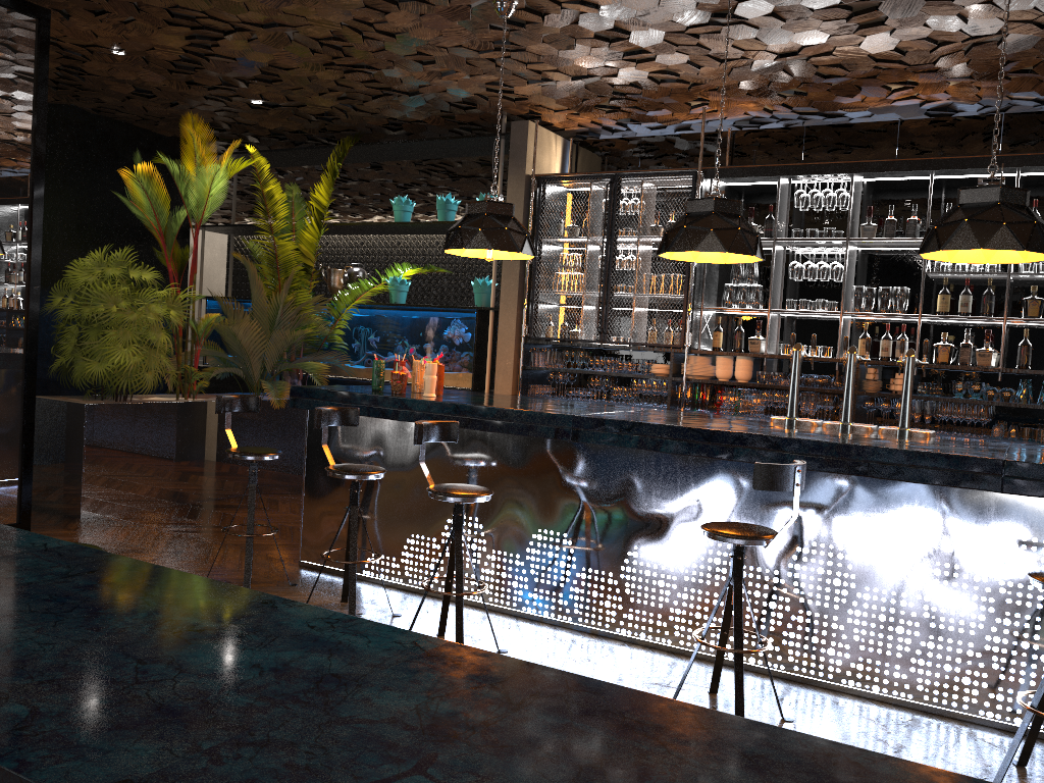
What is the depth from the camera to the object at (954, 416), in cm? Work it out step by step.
Opposite edges: (956, 400), (956, 433)
Actual size parallel to the image plane ≈ 24.5 cm
Apparent size = 433 - 400 = 33 px
Focal length ≈ 900 px
Distance = focal length × actual size / apparent size = 900 × 24.5 / 33 = 668.2 cm
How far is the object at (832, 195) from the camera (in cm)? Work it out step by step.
Opposite edges: (830, 182), (831, 211)
Actual size parallel to the image plane ≈ 23.0 cm
Apparent size = √((831 - 830)² + (211 - 182)²) = 29 px
Distance = focal length × actual size / apparent size = 900 × 23.0 / 29 = 713.8 cm
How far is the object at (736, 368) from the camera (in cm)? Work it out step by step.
Opposite edges: (714, 368), (753, 368)
Actual size parallel to the image plane ≈ 31.8 cm
Apparent size = 753 - 714 = 39 px
Distance = focal length × actual size / apparent size = 900 × 31.8 / 39 = 733.8 cm
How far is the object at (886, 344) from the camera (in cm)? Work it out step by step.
Opposite edges: (887, 323), (884, 360)
Actual size parallel to the image plane ≈ 29.0 cm
Apparent size = √((887 - 884)² + (360 - 323)²) = 37 px
Distance = focal length × actual size / apparent size = 900 × 29.0 / 37 = 705.4 cm
